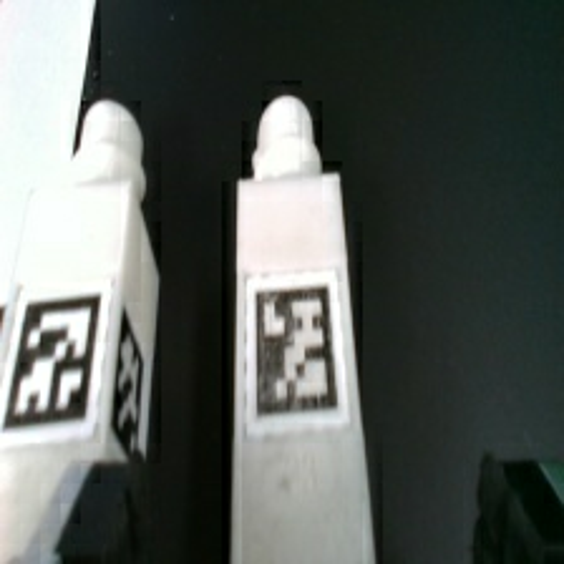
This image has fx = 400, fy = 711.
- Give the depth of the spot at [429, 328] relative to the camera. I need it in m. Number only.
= 0.136
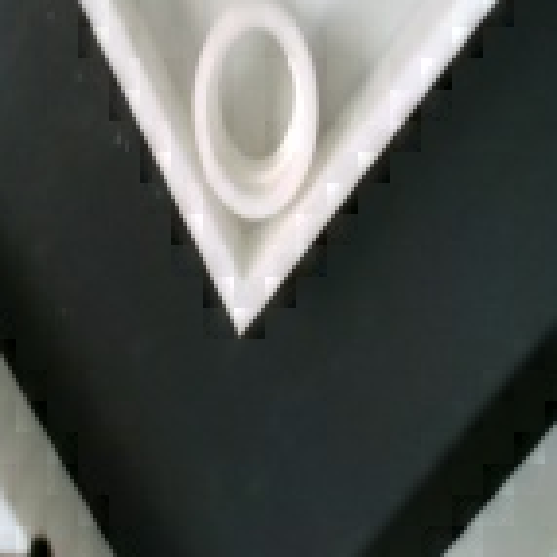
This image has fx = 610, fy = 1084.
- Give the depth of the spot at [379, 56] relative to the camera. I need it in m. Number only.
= 0.182
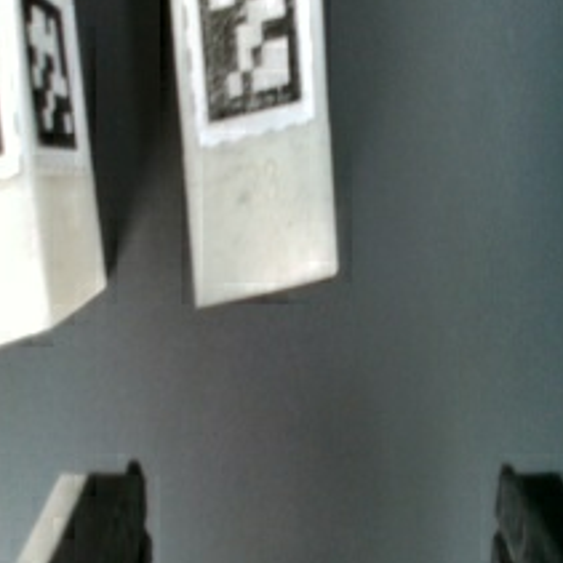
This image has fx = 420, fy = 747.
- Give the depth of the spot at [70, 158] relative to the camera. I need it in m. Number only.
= 0.103
